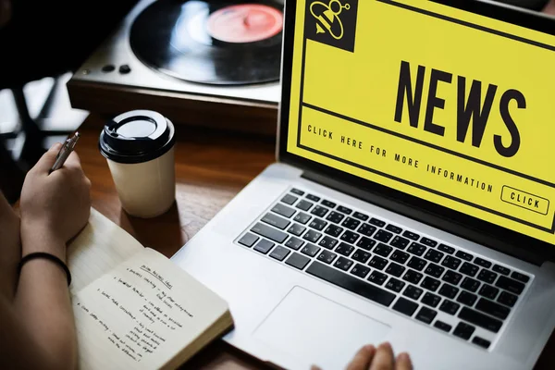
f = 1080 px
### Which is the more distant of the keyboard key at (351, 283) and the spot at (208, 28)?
The spot at (208, 28)

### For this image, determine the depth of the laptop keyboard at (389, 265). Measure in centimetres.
Approximately 107.7 cm

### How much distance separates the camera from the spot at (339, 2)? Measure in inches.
Approximately 42.5 in

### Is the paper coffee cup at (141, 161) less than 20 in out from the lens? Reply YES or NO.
NO

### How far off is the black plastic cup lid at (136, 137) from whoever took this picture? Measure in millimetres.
Approximately 1106 mm

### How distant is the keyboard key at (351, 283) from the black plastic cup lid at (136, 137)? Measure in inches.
Approximately 10.4 in

